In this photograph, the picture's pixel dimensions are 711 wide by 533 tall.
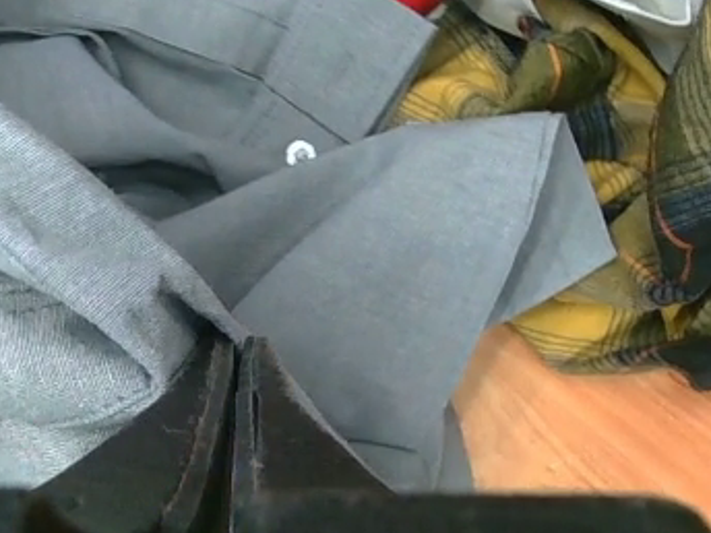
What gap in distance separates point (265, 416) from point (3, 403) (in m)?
0.052

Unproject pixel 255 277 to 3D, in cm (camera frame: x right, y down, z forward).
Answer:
(-3.4, 0.4, 27.1)

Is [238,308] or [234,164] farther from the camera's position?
[234,164]

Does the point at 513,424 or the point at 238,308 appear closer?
the point at 238,308

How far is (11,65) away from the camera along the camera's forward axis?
30.6 cm

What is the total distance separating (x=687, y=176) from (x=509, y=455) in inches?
6.01

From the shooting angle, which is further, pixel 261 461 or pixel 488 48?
pixel 488 48

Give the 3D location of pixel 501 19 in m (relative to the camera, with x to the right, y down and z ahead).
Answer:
(0.057, -0.097, 0.321)

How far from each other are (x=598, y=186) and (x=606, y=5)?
7.9 centimetres

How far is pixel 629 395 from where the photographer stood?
0.343 meters

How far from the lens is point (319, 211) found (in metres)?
0.275

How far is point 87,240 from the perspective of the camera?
0.421 feet

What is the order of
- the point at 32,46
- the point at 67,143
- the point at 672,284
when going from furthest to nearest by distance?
the point at 32,46, the point at 67,143, the point at 672,284

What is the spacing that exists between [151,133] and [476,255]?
0.122 meters

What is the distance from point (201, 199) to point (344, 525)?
27.4 cm

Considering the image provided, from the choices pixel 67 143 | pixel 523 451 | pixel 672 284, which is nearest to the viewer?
pixel 672 284

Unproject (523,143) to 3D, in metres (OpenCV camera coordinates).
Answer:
(0.055, -0.041, 0.271)

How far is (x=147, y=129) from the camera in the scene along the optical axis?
0.285 m

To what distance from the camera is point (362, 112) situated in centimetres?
31.5

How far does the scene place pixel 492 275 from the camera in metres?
0.270

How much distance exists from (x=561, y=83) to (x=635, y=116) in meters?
0.039

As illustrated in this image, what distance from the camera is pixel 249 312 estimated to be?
25.8cm

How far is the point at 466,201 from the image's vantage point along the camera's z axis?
0.873ft
